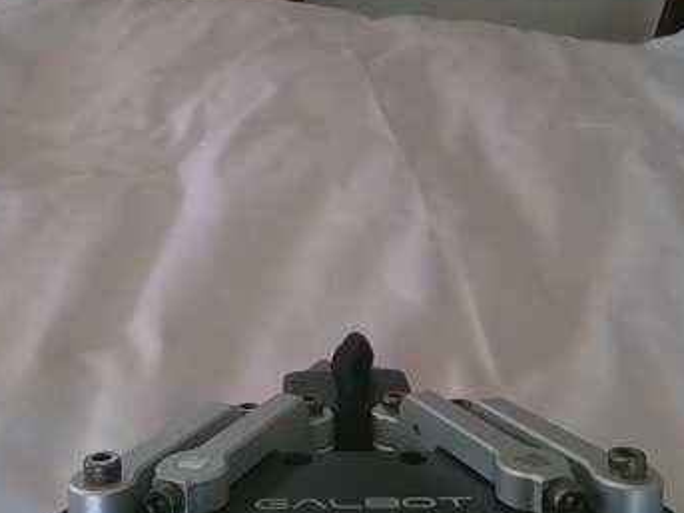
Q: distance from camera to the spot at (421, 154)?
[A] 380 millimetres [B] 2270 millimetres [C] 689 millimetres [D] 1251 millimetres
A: C
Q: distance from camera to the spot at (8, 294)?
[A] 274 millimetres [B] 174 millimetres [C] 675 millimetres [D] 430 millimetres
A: D
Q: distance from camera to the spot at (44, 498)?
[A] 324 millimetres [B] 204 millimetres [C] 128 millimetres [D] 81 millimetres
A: A
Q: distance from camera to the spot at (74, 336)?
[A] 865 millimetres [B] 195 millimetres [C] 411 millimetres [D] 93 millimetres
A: C
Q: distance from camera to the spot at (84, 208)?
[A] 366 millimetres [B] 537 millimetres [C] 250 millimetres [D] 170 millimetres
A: B
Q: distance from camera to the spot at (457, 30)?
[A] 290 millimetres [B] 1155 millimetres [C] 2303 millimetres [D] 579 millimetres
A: B
